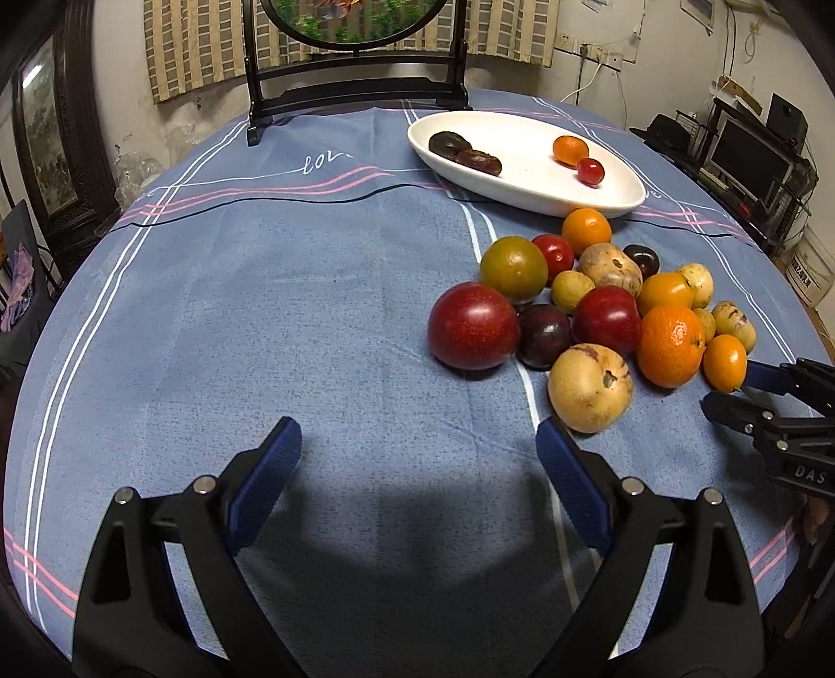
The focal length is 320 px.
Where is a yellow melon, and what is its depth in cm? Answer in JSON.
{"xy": [589, 388], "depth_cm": 11.6}
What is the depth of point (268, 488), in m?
0.08
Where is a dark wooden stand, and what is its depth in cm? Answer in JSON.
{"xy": [355, 98], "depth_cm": 42.3}
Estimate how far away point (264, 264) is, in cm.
19.4
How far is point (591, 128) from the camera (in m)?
0.45
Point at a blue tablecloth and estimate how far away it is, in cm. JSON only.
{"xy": [313, 313], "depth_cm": 16.9}
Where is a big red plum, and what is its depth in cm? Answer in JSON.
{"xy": [472, 326], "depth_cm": 12.8}
